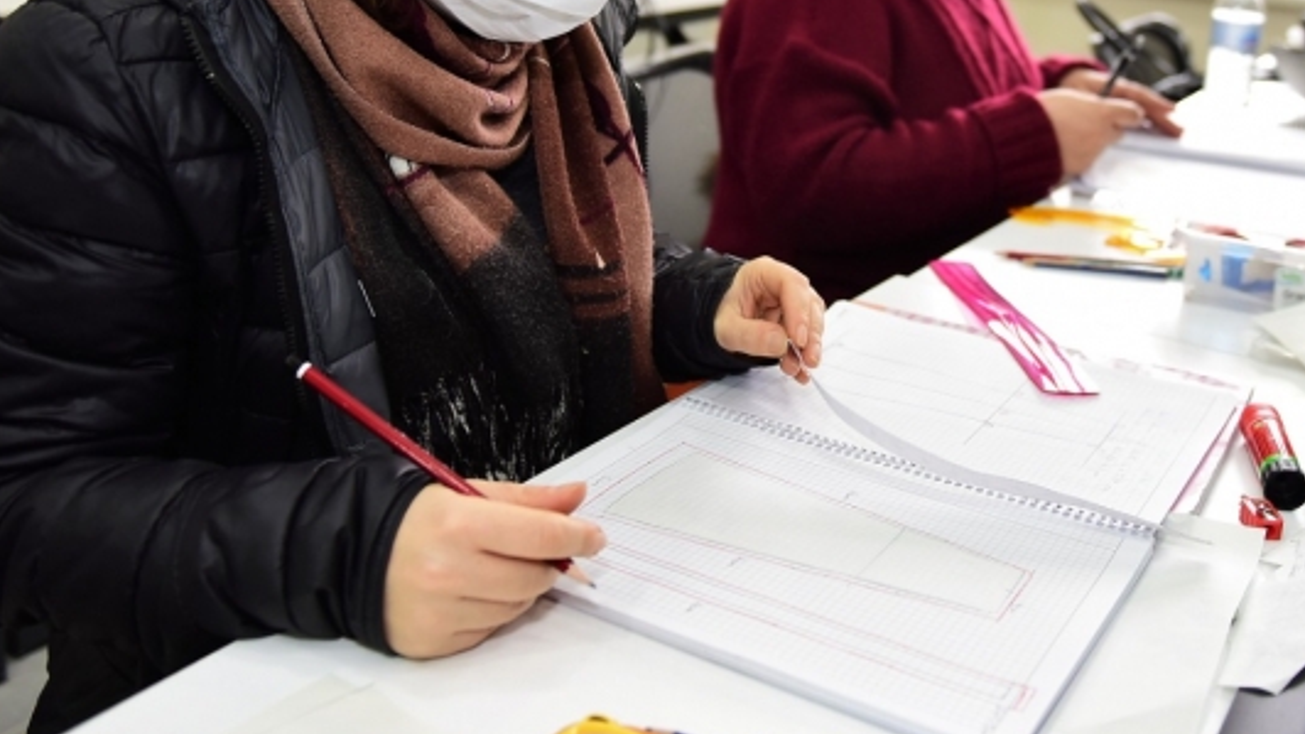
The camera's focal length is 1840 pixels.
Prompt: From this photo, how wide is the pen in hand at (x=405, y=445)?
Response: 0.8 cm.

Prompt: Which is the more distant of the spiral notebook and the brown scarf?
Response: The brown scarf.

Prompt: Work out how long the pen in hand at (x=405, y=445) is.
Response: 17.1 cm.

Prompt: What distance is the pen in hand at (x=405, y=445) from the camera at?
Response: 86.5 cm.

